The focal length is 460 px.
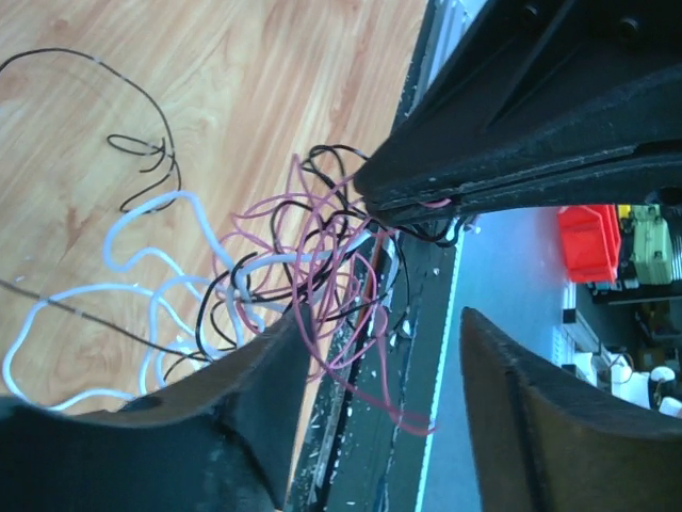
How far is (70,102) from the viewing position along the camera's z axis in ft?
0.877

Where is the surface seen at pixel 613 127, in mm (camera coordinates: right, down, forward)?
(62, -29, 99)

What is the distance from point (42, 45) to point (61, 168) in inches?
2.61

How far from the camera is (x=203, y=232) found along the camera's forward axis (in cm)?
31.4

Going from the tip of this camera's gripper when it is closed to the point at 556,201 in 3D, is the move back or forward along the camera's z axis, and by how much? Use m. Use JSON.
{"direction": "back", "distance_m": 0.029}

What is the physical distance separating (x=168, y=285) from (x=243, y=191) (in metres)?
0.092

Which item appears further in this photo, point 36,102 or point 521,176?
point 36,102

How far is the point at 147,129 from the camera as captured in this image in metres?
0.297

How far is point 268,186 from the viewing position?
36.1 cm

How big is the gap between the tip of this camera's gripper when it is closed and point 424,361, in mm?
340

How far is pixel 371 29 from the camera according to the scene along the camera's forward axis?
1.634 ft

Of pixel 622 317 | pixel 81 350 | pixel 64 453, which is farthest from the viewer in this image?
pixel 622 317

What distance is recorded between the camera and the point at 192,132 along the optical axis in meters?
0.320

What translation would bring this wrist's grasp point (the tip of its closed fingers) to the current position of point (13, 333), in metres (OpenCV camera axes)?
(-0.169, 0.018, 0.085)

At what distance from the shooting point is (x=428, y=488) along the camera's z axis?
442mm

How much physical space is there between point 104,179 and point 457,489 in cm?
25.9

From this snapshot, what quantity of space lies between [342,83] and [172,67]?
0.179 meters

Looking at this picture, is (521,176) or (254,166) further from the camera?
(254,166)

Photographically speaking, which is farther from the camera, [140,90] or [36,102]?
[140,90]

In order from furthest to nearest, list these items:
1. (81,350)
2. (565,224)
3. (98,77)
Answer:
(565,224), (98,77), (81,350)

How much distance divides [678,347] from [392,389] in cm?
580.7

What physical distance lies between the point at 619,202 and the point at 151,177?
262 mm

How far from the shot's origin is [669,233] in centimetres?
353.3

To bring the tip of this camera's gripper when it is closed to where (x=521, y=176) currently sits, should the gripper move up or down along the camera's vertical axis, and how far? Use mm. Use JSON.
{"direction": "up", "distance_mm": 39}

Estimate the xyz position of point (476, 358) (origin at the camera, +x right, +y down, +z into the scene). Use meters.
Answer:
(0.029, 0.022, 0.095)

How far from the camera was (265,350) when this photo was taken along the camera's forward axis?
9.7cm

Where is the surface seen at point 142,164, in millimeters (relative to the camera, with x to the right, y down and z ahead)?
(-119, -55, 291)
